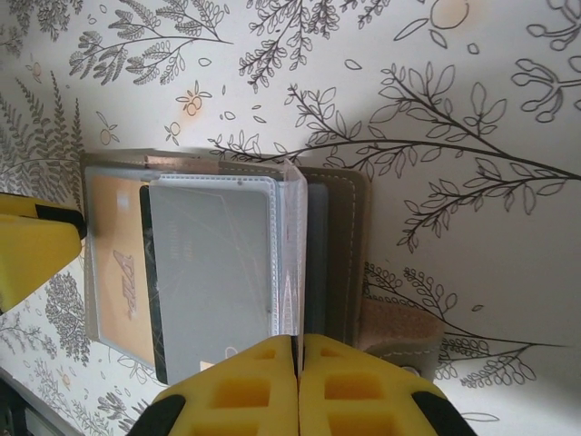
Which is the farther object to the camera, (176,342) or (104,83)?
(104,83)

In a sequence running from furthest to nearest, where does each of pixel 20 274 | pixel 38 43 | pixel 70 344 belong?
1. pixel 70 344
2. pixel 38 43
3. pixel 20 274

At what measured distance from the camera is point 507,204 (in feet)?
0.294

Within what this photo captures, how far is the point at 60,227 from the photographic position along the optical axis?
5.99 inches

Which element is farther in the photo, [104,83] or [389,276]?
[104,83]

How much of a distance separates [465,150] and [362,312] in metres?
0.058

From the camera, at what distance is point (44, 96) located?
0.203 metres

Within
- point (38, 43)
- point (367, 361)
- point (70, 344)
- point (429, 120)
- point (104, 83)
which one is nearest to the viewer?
point (367, 361)

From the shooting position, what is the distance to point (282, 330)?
0.121 metres

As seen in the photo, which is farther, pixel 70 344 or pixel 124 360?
pixel 70 344

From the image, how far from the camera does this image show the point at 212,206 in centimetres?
12.7

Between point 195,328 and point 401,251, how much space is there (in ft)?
0.282

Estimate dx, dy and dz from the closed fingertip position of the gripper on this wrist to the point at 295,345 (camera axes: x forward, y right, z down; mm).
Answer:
(-11, -1, -6)

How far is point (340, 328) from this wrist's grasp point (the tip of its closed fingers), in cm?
2.9

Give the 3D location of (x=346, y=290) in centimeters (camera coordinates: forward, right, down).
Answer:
(11.5, 1.7, 2.4)

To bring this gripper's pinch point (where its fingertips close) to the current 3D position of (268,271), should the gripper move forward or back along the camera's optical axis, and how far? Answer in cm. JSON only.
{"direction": "forward", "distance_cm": 2.7}

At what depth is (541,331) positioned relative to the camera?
0.090 meters

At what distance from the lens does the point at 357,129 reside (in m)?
0.108

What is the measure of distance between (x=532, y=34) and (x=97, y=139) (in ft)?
0.607

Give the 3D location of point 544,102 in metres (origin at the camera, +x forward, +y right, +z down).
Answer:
(0.082, 0.059, -0.027)

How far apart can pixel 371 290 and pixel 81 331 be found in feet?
0.657

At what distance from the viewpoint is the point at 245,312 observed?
12.7cm

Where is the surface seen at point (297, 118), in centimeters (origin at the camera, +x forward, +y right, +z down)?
(11.8, 0.1, -3.3)

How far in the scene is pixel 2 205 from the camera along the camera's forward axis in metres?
0.171

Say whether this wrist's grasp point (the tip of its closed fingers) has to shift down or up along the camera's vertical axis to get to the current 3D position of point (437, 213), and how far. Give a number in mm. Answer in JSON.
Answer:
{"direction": "up", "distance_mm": 37}

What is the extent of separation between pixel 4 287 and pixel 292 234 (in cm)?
11.2

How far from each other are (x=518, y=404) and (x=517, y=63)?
8.9cm
